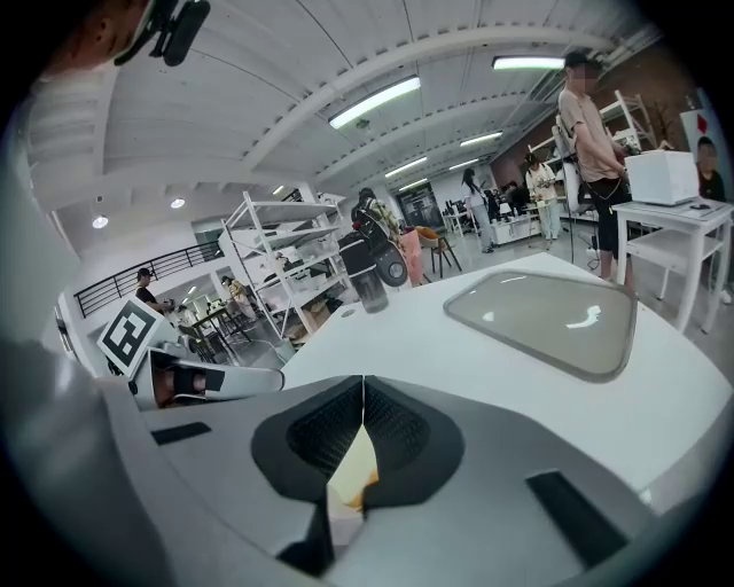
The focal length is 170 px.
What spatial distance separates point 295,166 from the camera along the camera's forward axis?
9.672ft

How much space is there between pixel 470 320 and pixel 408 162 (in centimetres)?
575.8

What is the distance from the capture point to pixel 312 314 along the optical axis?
2.187 meters

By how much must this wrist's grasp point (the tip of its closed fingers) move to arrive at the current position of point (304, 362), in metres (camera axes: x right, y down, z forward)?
(-0.156, 0.141, 0.325)

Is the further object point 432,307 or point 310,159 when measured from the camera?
point 310,159

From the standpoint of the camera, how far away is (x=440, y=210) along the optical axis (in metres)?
5.007

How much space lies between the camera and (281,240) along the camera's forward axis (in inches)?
78.38

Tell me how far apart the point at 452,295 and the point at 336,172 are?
14.045ft

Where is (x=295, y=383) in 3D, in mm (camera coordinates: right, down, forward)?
(-162, 216, 358)

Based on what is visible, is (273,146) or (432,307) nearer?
(432,307)

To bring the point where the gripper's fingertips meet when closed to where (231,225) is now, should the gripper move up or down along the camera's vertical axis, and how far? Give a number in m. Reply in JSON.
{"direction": "up", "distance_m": 0.867}

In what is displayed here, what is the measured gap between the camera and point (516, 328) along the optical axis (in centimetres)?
23.5

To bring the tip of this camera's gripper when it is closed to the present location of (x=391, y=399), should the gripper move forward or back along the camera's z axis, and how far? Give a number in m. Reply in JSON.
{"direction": "back", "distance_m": 0.027}

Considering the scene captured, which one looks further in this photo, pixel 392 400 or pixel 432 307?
pixel 432 307

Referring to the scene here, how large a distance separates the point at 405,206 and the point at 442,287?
18.020 feet

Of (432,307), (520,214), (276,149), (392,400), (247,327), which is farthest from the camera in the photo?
(247,327)

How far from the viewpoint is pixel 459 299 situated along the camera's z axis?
1.316 ft

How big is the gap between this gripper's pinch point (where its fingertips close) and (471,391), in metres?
0.188

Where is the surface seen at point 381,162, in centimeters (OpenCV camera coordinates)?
(44.3, -356.6, 416.2)

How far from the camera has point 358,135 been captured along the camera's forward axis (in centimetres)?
269.5

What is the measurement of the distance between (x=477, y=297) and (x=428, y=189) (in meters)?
5.677

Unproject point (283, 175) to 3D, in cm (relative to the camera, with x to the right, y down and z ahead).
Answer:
(-156.1, -219.9, 279.1)

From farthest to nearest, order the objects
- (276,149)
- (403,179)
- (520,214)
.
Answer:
(403,179) > (520,214) > (276,149)

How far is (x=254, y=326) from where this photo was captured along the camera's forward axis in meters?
3.716

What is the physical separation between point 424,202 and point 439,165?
1269 mm

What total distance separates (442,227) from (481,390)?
19.171 feet

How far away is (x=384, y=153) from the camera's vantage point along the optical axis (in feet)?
12.143
